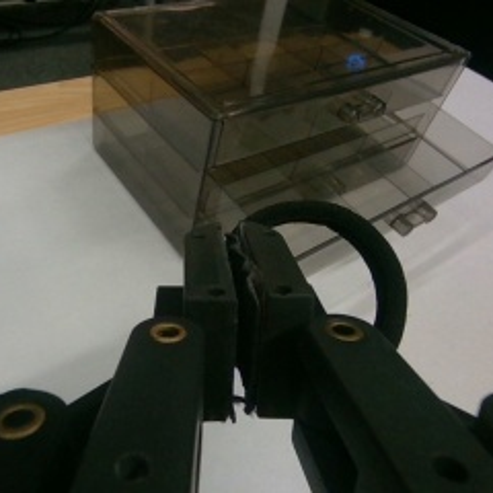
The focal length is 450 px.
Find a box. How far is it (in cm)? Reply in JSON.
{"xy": [268, 99], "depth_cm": 23.0}
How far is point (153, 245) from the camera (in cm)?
29.4
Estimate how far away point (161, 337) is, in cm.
7.2
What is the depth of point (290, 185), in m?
0.30
